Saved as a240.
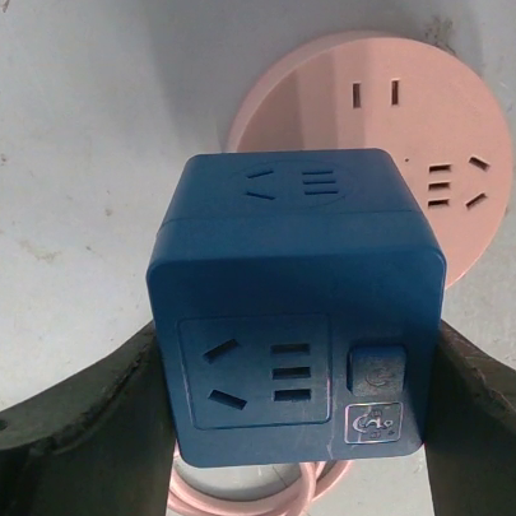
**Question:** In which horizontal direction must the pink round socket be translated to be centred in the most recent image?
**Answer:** Left.

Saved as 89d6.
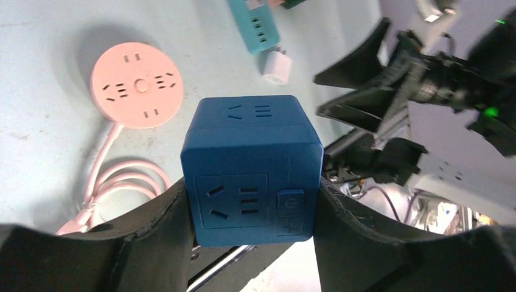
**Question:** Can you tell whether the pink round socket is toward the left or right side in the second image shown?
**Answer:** Left.

